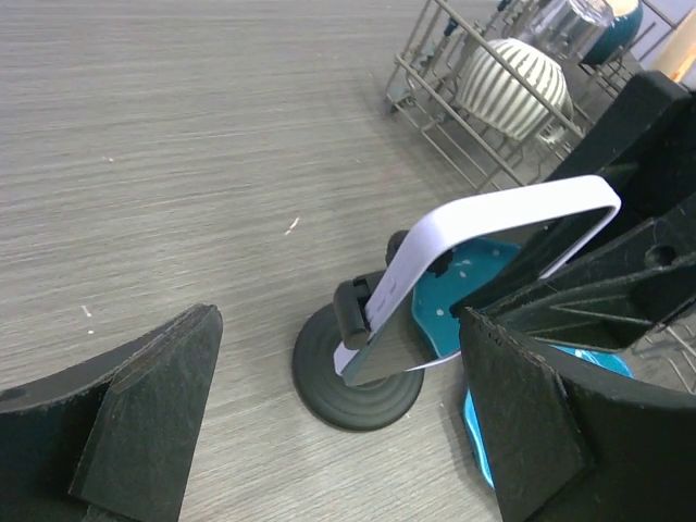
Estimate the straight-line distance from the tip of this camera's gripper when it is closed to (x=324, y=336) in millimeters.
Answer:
215

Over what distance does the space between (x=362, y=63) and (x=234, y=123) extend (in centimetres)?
19.3

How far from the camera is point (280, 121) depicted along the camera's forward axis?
45.9 centimetres

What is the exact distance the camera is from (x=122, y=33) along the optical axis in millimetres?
450

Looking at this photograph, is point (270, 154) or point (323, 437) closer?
point (323, 437)

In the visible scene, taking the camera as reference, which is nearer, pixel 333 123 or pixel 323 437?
pixel 323 437

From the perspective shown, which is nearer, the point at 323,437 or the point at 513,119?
the point at 323,437

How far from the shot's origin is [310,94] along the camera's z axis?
1.594ft

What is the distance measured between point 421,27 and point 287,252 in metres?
0.405

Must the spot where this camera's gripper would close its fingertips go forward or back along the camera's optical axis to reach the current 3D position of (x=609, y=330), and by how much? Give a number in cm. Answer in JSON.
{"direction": "forward", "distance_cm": 5.1}

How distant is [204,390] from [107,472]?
0.184ft

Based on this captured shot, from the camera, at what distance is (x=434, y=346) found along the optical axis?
215mm

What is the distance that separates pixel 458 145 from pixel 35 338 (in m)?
0.462

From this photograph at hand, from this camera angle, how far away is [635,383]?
0.084 m

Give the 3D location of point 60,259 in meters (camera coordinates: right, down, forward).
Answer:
(-0.233, -0.003, 0.341)

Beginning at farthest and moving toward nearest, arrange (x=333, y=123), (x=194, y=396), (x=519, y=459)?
1. (x=333, y=123)
2. (x=194, y=396)
3. (x=519, y=459)

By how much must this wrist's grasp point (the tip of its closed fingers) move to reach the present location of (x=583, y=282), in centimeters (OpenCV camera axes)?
(9.6, -1.1, 1.8)

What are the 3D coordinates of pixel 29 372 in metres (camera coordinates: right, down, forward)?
(-0.229, 0.078, 0.303)

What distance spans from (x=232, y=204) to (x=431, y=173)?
0.225 metres

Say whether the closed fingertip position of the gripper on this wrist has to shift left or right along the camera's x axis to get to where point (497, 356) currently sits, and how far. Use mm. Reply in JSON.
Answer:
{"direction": "right", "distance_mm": 43}

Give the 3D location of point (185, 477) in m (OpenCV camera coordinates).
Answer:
(-0.045, 0.059, 0.116)

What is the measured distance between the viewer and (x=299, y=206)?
0.422 meters

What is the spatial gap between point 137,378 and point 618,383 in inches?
3.77

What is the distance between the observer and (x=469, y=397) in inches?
14.23

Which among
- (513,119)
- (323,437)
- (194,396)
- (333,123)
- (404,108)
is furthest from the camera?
(404,108)

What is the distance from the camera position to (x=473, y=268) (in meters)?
0.187

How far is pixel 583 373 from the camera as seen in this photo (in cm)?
8.7
